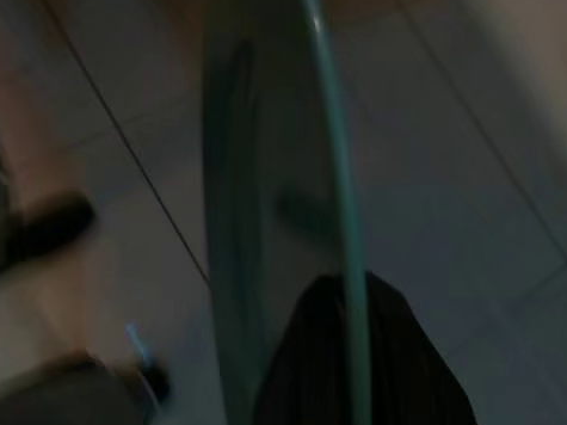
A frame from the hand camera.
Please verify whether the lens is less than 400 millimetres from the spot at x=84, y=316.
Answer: no
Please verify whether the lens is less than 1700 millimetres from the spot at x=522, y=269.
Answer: yes
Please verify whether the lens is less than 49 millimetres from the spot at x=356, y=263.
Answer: no
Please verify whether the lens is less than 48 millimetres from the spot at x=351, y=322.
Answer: no
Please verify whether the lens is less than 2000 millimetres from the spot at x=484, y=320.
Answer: yes
